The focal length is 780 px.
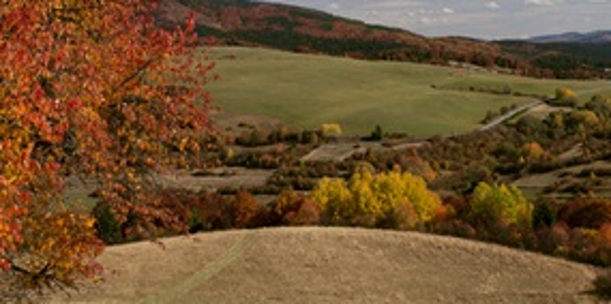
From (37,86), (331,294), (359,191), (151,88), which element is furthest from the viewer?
(359,191)

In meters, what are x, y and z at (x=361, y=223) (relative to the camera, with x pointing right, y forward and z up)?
(4.55, 62.12, -5.70)

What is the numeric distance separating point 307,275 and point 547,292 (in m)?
13.0

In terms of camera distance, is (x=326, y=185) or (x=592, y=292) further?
(x=326, y=185)

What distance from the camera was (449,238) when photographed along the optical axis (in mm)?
50089

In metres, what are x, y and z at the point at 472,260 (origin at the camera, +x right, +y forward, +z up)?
(10.03, 45.86, -6.52)

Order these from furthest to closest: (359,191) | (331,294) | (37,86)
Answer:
(359,191), (331,294), (37,86)

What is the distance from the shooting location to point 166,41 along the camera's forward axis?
19.1 metres

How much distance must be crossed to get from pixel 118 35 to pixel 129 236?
1640 inches

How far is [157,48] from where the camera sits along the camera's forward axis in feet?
62.7

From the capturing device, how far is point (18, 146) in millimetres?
14552

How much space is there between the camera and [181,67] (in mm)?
19888

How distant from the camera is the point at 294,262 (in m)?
44.2

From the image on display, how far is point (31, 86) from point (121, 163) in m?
3.75

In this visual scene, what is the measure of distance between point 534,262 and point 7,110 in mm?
37587

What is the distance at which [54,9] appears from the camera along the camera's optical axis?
2035 cm

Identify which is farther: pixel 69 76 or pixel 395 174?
pixel 395 174

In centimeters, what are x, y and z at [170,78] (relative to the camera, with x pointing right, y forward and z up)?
(-325, 1995, 185)

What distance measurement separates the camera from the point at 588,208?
65134mm

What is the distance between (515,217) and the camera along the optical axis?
6238cm

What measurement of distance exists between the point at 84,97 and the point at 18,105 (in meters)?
2.19

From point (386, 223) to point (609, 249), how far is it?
62.7 ft

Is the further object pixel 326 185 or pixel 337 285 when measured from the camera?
pixel 326 185
